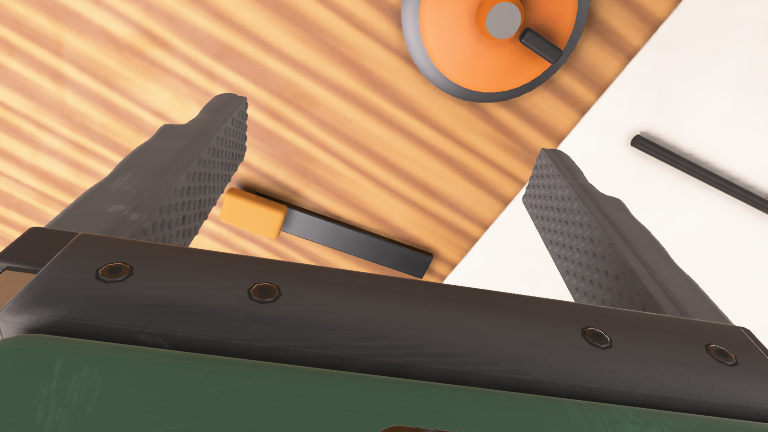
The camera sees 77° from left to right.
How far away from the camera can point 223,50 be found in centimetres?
34.2

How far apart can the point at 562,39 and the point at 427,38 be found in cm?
8.3

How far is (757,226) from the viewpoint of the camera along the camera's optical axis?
384 millimetres

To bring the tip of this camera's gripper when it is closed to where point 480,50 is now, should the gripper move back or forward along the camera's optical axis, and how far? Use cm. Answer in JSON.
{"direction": "forward", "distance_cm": 11.9}

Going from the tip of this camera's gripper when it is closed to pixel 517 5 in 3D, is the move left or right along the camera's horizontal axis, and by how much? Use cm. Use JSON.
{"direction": "right", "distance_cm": 7.3}

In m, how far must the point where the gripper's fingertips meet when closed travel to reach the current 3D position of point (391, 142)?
0.188

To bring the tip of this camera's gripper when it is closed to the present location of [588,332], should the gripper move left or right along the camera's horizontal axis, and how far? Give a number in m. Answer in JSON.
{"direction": "right", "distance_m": 0.028}

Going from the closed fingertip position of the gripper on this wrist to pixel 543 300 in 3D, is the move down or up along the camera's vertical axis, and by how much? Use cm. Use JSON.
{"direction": "down", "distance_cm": 3.9}

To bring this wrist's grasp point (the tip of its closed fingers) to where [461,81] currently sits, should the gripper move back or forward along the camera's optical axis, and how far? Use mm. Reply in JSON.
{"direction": "forward", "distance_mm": 131}

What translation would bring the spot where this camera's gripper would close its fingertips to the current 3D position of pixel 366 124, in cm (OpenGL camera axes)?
(-1.7, 4.5, -17.9)

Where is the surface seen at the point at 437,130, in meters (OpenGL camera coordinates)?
(0.040, 0.065, -0.363)

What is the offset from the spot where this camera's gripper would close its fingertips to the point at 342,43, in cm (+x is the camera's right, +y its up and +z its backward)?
(-3.2, 9.6, -15.1)

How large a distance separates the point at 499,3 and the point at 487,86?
0.056m

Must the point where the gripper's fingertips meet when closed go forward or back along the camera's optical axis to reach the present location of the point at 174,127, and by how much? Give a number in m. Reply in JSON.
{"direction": "back", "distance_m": 0.047}

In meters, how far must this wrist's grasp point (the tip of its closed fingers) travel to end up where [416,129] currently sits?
0.185

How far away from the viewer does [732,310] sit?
42.7cm

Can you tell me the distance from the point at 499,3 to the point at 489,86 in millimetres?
56

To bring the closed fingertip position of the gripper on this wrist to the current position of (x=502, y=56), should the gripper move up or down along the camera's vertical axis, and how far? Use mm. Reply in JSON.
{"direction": "up", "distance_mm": 77}

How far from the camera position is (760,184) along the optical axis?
1.201 feet

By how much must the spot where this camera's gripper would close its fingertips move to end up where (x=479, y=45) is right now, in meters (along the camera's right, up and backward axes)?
(0.057, 0.083, -0.118)
